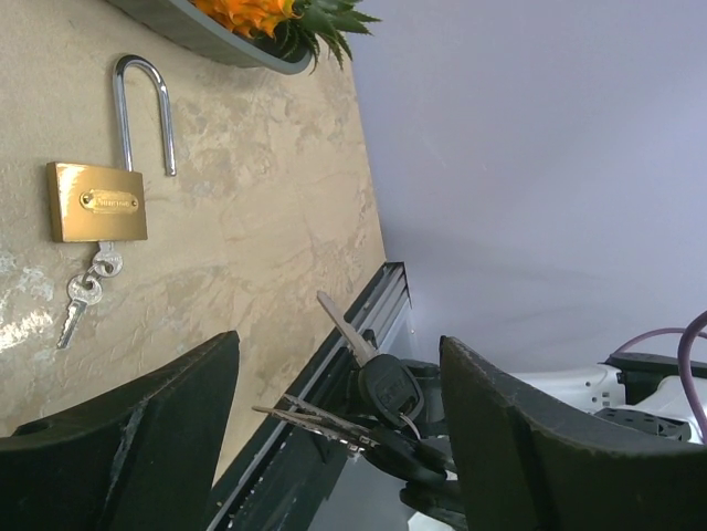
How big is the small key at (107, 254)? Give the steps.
Real size ≈ 2.3 cm
Edges: (107, 241), (107, 277)
Apparent size = 277 - 241 = 36 px
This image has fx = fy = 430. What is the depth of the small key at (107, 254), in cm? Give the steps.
Depth = focal length * real size / apparent size = 430 * 2.3 / 36 = 27.5 cm
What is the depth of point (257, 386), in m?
0.414
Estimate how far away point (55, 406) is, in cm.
24.4
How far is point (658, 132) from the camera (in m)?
0.575
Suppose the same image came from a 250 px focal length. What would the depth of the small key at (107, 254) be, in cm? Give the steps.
Depth = focal length * real size / apparent size = 250 * 2.3 / 36 = 16.0 cm
